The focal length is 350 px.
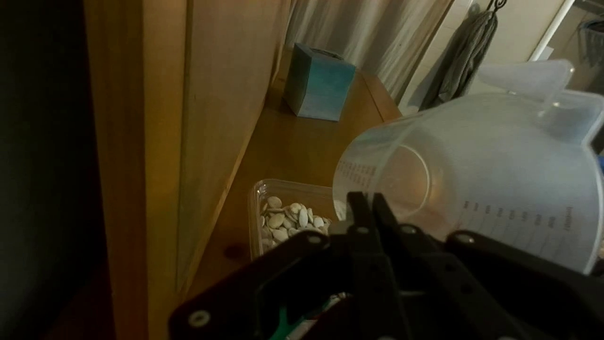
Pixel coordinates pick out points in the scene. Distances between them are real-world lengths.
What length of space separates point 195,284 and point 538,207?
284 millimetres

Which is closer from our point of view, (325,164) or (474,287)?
(474,287)

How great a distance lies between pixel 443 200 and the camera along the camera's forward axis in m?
0.234

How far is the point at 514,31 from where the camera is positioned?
95.06 inches

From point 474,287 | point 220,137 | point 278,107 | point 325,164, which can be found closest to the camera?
point 474,287

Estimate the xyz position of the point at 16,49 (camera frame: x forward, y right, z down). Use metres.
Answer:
(0.191, -0.159, -0.068)

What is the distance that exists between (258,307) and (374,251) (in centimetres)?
4.0

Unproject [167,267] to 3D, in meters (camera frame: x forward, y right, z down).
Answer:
(0.225, -0.089, 0.062)

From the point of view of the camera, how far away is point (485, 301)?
83 millimetres

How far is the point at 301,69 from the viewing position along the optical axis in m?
0.759

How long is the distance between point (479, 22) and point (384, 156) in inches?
100.06

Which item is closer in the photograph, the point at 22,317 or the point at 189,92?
the point at 189,92

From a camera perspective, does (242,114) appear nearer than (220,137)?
No

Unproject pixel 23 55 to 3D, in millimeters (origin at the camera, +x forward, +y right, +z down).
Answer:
(196, -159, -66)

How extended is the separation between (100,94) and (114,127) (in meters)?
0.014

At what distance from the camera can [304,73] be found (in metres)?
0.747

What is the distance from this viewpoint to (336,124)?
0.809 m

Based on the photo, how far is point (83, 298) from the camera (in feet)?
0.955

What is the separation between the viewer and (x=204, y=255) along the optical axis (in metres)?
0.363

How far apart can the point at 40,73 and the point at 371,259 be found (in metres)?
0.229

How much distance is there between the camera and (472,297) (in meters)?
0.085

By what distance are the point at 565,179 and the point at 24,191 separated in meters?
0.328

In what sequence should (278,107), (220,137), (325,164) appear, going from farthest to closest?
1. (278,107)
2. (325,164)
3. (220,137)
